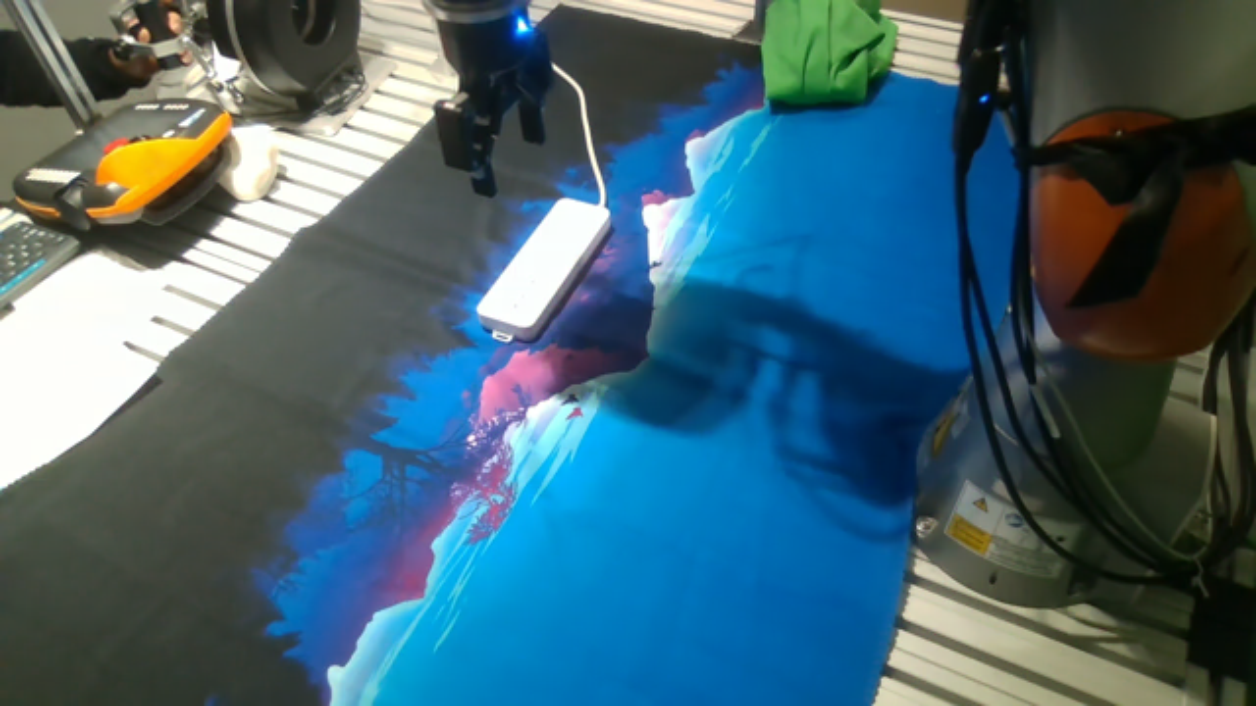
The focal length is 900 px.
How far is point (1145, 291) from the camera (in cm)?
47.7
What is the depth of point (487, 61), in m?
0.71
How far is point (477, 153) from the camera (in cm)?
76.0
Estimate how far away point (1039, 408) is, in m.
0.66
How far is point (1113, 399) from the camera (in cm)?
53.2
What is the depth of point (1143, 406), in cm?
52.8
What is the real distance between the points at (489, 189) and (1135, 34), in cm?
50.9
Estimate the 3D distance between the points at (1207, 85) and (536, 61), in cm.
53.2
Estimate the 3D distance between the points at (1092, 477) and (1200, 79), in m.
0.31
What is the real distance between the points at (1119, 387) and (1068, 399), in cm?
13.9
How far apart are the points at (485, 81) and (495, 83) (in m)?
0.01
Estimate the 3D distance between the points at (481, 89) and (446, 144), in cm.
5.3
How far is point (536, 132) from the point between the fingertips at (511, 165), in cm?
4.3
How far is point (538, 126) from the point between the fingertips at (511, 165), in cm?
4.6
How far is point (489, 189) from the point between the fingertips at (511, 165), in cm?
4.8
